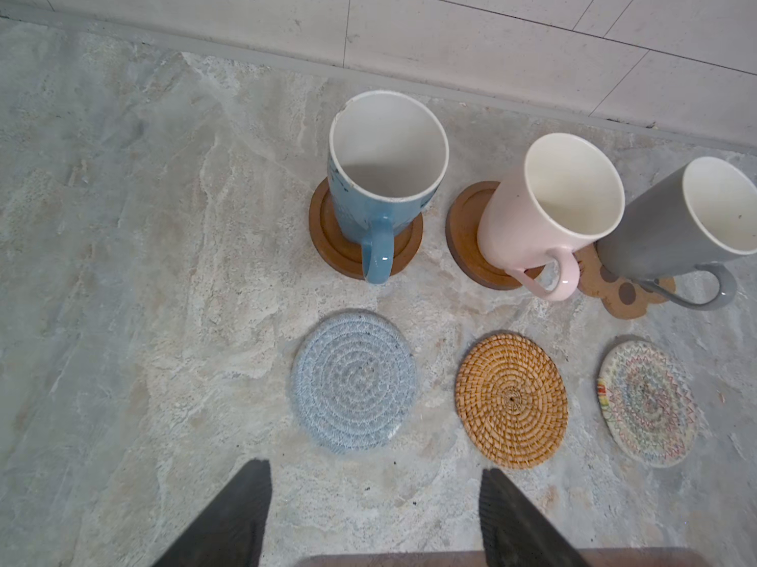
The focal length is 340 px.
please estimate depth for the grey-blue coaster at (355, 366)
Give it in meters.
Around 0.291 m.
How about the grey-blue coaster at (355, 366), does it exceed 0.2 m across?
No
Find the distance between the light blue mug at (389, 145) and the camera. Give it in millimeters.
The camera is 270 mm from the light blue mug at (389, 145).
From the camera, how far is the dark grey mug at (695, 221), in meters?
0.263 m from the camera.
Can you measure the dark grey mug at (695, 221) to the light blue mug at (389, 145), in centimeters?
The distance is about 24.1 cm.
